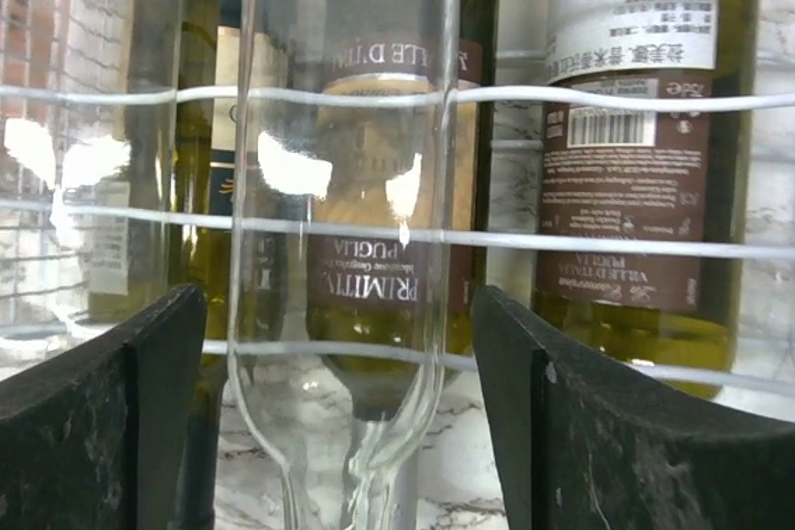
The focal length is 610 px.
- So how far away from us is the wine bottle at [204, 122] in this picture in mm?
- approximately 213 mm
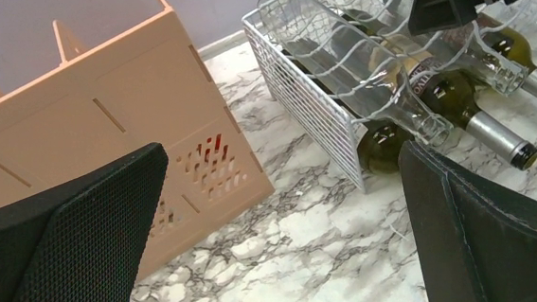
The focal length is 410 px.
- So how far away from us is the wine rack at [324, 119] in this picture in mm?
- approximately 418 mm
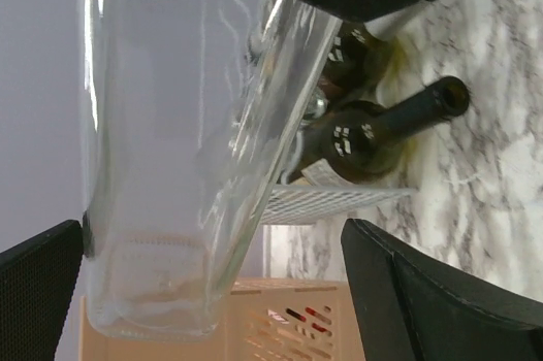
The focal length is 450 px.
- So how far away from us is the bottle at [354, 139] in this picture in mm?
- approximately 368 mm
